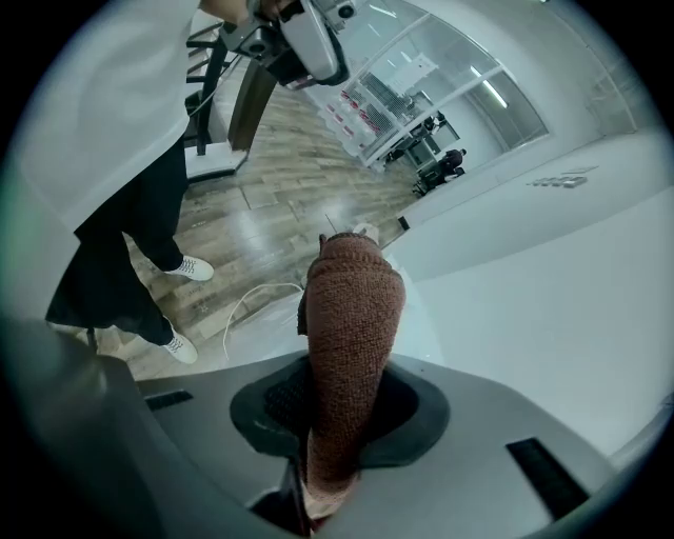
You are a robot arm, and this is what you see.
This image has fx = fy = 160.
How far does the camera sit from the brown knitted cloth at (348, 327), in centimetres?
The camera is 7.6 centimetres from the brown knitted cloth at (348, 327).

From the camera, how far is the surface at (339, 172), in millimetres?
1676 millimetres from the camera.

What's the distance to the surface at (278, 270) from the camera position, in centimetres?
Roughly 97.7 centimetres.

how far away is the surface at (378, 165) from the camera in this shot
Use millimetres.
Roughly 2264 millimetres from the viewpoint.

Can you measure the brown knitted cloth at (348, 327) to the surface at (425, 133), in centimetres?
About 363.6 centimetres apart.

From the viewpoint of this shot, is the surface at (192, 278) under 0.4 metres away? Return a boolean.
False

